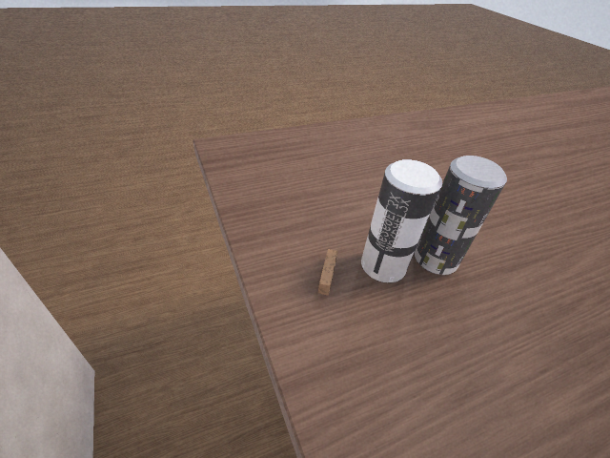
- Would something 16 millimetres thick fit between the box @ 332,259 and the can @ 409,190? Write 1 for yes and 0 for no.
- 1
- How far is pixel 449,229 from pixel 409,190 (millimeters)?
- approximately 88 millimetres
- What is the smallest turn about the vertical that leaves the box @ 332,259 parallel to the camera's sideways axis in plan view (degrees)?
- approximately 77°
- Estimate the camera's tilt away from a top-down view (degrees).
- approximately 47°
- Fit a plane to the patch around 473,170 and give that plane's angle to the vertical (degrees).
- approximately 90°
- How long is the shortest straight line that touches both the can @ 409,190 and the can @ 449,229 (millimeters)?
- approximately 16 millimetres
